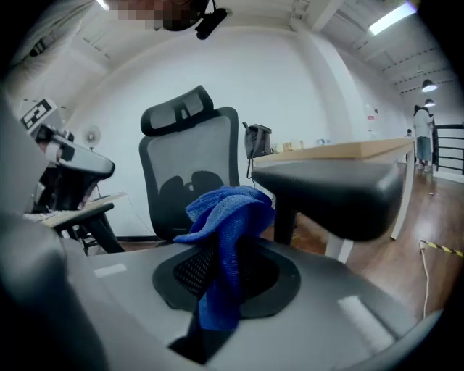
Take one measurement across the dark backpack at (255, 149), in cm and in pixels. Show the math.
Actual span ≈ 21.0 cm
Endpoints: (245, 150), (271, 148)
Span in pixels = √((271 − 245)² + (150 − 148)²) = 26 px
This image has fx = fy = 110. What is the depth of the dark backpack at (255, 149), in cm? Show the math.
Distance = focal length × actual span / span in pixels = 110 × 21.0 / 26 = 88.8 cm
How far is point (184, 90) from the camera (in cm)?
87.4
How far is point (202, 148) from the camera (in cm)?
42.9
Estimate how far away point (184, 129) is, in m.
0.432
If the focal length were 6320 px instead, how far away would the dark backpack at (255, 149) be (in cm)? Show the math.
Distance = focal length × actual span / span in pixels = 6320 × 21.0 / 26 = 5104.6 cm
